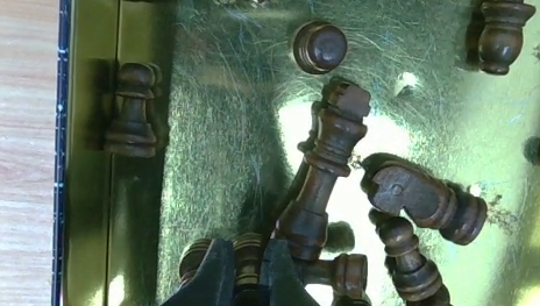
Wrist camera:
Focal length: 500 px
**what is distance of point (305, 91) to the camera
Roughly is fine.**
165 mm.

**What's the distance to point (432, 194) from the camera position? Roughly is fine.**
155 mm.

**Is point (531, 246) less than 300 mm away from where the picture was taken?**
Yep.

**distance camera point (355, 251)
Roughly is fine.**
176 mm.

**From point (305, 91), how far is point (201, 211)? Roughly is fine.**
54 mm.

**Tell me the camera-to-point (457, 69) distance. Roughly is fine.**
166 mm.

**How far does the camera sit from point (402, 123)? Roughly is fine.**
169 mm.

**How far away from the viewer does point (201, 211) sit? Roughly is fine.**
172 mm.

